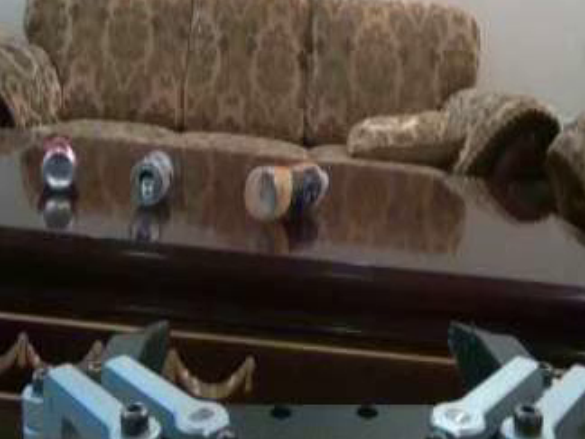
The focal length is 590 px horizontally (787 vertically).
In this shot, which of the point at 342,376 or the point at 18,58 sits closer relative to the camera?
the point at 342,376

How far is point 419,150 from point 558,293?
4.389 ft

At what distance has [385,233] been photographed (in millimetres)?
1013

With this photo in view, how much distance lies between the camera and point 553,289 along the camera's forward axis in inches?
33.44

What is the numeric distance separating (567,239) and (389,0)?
1.706 m

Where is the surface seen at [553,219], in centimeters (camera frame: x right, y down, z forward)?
(55.8, -0.2, 127.0)

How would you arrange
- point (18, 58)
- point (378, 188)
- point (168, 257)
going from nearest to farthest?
1. point (168, 257)
2. point (378, 188)
3. point (18, 58)

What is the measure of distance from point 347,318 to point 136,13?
2.046m

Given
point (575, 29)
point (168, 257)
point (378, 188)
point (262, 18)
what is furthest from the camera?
point (575, 29)

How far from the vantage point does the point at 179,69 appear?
8.507ft

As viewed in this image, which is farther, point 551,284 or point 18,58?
point 18,58

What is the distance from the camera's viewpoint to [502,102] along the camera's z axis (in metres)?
2.054

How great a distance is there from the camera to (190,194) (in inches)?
43.77

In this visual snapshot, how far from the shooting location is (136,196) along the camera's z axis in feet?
3.439

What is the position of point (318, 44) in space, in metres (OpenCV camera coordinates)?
(0.117, -0.596, 2.608)

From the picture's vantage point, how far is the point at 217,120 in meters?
2.576

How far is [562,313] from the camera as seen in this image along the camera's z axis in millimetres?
853

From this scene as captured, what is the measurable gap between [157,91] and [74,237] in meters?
1.824

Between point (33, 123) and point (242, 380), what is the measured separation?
155.1 cm

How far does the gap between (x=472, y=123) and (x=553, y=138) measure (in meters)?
0.273

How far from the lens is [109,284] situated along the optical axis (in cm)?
85.9

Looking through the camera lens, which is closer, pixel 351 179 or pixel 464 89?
pixel 351 179

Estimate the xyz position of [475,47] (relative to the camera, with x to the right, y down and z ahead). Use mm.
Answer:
(825, -583, 2615)
